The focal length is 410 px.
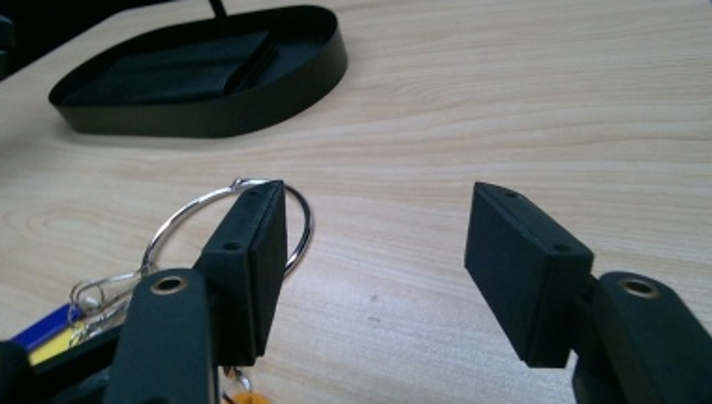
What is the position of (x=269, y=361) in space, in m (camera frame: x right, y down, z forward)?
(-0.032, 0.060, 0.152)

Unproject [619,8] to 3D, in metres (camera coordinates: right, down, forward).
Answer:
(0.181, -0.133, 0.283)

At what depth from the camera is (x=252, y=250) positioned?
2.91 inches

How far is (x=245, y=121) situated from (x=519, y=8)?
231 millimetres

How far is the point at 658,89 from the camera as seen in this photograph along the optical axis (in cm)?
21.2

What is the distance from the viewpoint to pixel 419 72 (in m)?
0.284

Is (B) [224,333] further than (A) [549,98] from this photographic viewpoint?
No

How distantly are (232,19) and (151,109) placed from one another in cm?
15.4

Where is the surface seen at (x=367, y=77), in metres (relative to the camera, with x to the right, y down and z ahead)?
(0.008, -0.090, 0.297)

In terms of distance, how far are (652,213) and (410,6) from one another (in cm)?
29.6

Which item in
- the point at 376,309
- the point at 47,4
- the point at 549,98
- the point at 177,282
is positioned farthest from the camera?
the point at 47,4

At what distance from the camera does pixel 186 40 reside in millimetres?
429

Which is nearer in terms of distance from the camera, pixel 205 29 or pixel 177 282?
pixel 177 282

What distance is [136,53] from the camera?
43.5 centimetres

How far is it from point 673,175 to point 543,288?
140 millimetres

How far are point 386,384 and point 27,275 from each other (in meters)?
0.216

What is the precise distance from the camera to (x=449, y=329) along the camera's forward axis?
145 millimetres

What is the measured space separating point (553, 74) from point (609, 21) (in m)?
0.074

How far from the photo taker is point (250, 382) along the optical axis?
14.8 centimetres

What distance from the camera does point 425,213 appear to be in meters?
0.188

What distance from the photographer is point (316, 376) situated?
14.4 centimetres

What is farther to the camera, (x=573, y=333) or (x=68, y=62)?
(x=68, y=62)

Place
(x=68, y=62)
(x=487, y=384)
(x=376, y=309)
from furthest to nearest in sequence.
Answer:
(x=68, y=62), (x=376, y=309), (x=487, y=384)
